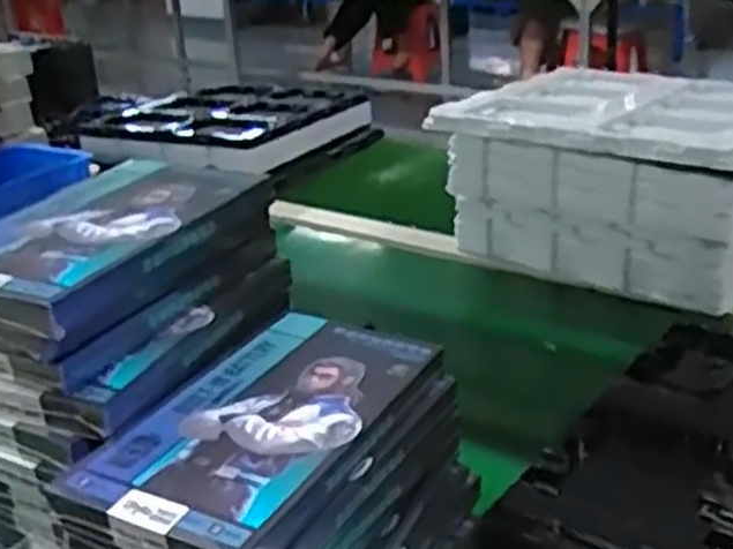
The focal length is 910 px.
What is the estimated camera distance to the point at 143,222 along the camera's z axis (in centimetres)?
44.6

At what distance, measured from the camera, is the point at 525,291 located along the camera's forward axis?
2.898ft

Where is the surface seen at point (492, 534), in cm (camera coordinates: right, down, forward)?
(6.9, 14.3, 49.7)

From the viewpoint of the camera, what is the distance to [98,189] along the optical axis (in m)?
0.496

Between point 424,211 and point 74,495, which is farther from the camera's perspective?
point 424,211

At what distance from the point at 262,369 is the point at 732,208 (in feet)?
1.476

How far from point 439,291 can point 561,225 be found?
0.469 feet

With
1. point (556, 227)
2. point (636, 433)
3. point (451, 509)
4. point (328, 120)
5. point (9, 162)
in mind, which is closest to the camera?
point (451, 509)

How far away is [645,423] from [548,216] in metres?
0.292

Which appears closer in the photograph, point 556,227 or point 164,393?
point 164,393

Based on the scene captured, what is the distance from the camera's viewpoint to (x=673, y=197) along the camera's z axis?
2.445ft

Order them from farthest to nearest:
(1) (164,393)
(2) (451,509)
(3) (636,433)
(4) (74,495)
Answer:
(3) (636,433) > (2) (451,509) > (1) (164,393) > (4) (74,495)

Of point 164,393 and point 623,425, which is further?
point 623,425

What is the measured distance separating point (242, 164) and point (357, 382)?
71.1cm

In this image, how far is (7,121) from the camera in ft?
3.738

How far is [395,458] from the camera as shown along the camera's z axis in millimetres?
410

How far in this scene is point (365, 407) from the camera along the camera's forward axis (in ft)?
1.327

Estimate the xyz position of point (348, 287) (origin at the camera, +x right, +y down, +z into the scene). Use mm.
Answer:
(-18, 13, 884)

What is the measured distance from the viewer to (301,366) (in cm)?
44.2

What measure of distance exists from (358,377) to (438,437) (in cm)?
5.2

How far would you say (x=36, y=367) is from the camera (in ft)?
1.319

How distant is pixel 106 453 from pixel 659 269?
1.805ft

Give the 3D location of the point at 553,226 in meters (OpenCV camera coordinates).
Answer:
(0.174, -0.045, 0.844)
